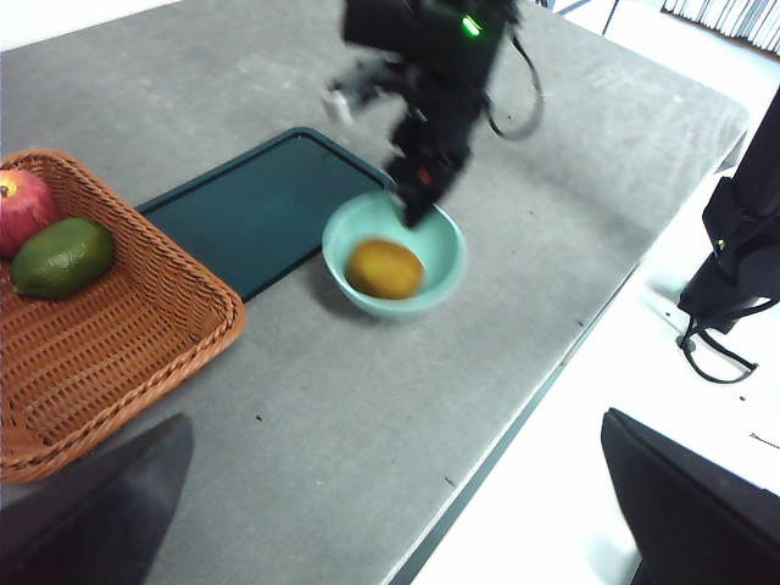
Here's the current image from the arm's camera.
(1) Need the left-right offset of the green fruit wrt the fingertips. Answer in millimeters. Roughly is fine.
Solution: 273 to the left
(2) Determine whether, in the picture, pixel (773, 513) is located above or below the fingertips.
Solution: below
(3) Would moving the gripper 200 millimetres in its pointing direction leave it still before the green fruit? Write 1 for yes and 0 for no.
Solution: 1
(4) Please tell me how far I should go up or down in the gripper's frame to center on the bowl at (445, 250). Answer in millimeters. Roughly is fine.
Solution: 75 down
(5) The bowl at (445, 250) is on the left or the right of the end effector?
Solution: right
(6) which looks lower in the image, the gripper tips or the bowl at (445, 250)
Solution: the gripper tips
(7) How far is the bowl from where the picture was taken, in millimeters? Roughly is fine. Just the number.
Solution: 525
